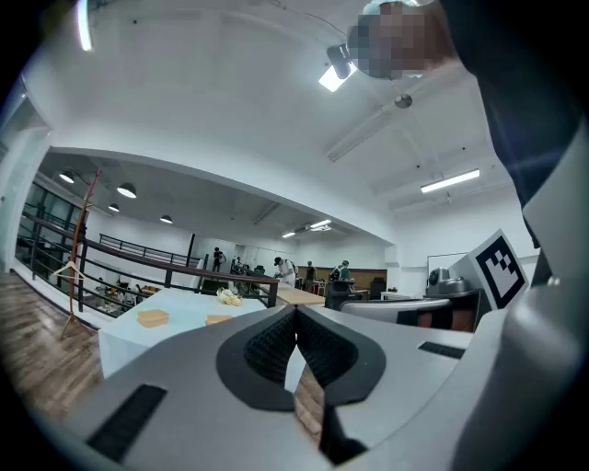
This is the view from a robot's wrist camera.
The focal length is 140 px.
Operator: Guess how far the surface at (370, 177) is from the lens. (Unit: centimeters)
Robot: 296 centimetres
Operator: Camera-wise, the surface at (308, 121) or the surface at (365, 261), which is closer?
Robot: the surface at (308, 121)
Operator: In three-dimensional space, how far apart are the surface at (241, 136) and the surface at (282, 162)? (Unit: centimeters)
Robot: 77 centimetres
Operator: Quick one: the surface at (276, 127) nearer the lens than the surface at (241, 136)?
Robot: no
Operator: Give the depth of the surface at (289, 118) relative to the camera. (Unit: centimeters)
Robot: 198 centimetres
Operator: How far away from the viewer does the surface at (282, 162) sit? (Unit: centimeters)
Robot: 208 centimetres
